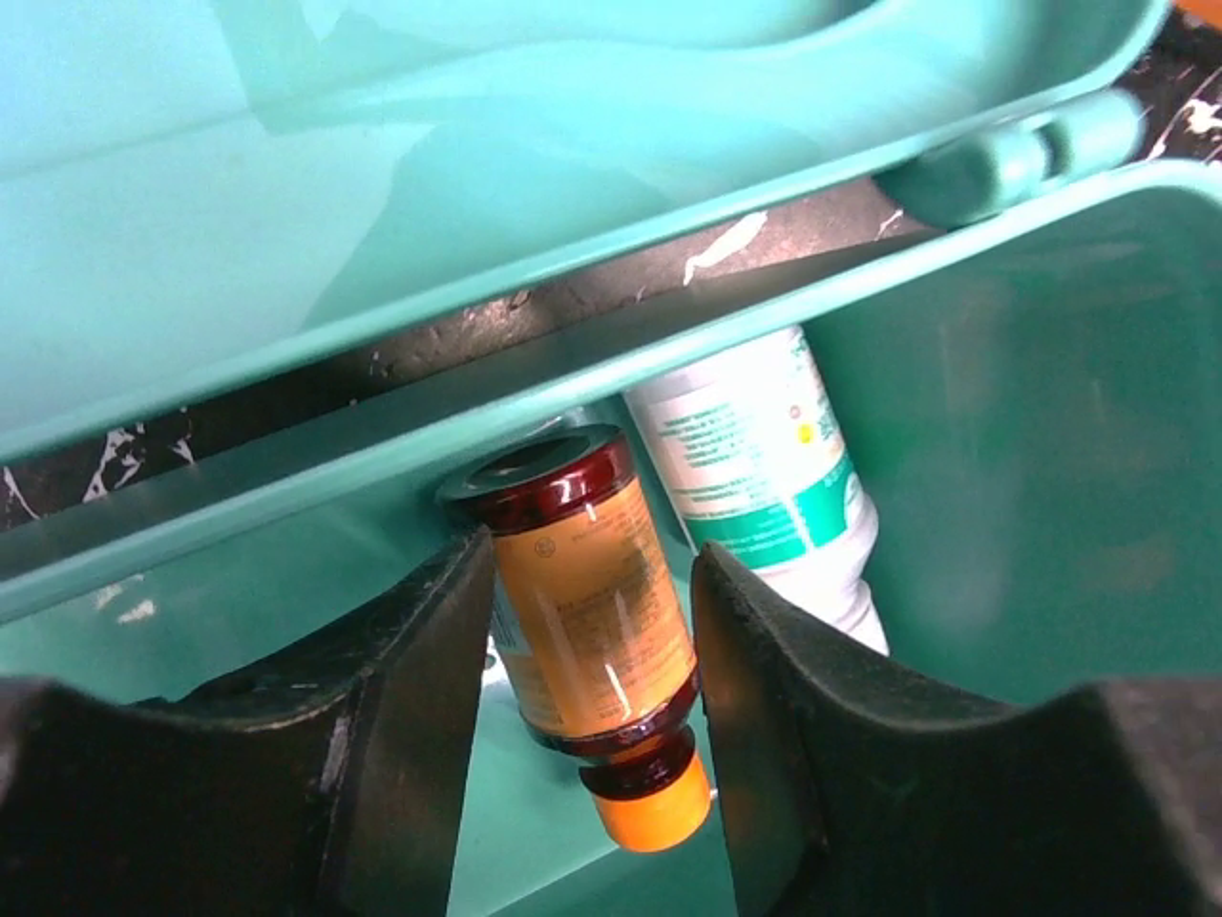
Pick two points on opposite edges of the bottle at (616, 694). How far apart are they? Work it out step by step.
Actual span ≈ 9.3 cm
Edge pixels: (524, 444), (673, 845)
Apparent span = √((673 - 524)² + (845 - 444)²) = 428 px
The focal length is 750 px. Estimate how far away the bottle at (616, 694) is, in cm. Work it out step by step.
Depth = focal length · actual span / apparent span = 750 · 9.3 / 428 = 16.3 cm
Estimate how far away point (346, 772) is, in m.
0.07
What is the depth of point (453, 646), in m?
0.12
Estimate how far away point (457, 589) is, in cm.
12.0
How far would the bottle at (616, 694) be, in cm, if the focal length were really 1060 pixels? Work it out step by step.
Depth = focal length · actual span / apparent span = 1060 · 9.3 / 428 = 23.0 cm
